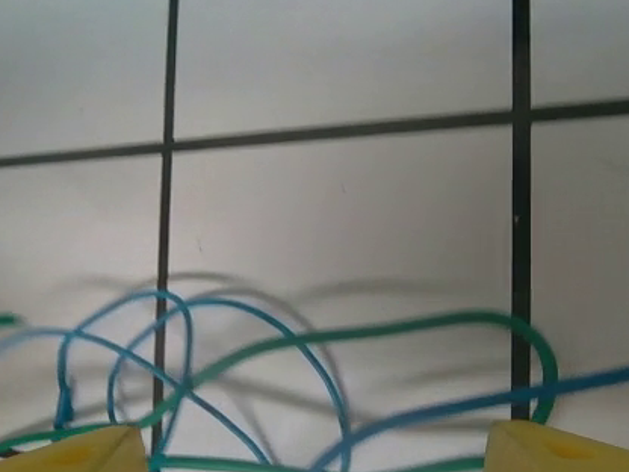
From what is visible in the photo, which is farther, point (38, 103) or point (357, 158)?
point (38, 103)

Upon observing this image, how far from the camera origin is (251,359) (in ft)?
0.52

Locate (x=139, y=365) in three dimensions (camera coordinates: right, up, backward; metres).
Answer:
(-0.052, -0.038, -0.176)

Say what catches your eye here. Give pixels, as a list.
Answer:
- tangled cables (274,347)

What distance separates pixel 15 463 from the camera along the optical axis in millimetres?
76

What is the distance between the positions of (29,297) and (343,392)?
117 mm

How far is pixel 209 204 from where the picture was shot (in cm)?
16.9

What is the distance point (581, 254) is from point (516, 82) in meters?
0.04

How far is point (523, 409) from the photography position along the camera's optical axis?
5.09 inches

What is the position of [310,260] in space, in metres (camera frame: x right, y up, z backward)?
(-0.001, -0.006, -0.154)

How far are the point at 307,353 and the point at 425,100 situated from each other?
0.226 ft

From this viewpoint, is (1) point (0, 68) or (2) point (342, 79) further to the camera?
(1) point (0, 68)

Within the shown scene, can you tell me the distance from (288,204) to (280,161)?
0.040 ft

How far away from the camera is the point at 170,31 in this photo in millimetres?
179

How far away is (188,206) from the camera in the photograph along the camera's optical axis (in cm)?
17.2

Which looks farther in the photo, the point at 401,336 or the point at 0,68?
the point at 0,68

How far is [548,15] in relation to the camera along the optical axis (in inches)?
5.21

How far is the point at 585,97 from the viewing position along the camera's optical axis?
5.04 inches
